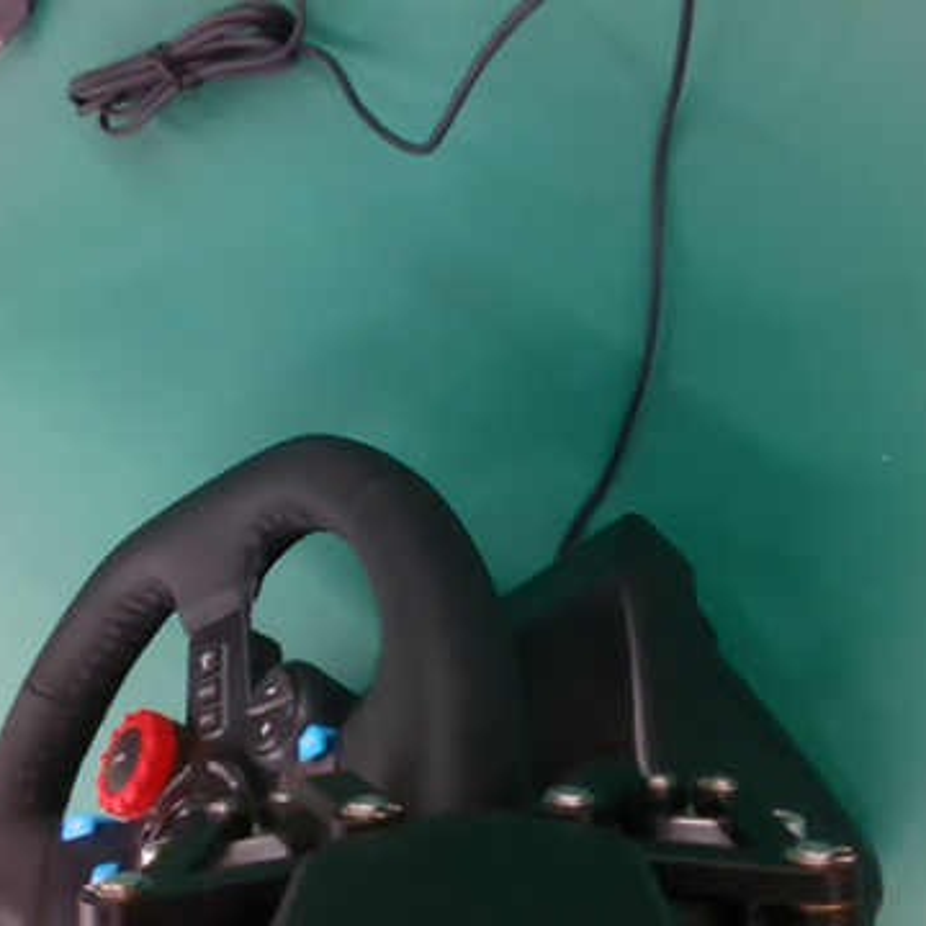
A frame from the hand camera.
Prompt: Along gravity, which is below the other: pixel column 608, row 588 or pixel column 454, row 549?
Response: pixel column 608, row 588

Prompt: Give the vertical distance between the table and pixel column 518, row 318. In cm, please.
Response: 0.0

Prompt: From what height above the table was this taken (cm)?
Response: 40.0

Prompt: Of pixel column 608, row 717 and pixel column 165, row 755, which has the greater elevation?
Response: pixel column 165, row 755

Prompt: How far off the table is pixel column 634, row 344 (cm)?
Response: 0.0

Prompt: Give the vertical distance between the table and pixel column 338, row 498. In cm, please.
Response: 12.2

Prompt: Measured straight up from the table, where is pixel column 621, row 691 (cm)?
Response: 9.4

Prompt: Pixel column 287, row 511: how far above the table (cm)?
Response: 10.7

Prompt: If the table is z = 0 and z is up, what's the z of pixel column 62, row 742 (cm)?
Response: 12.4

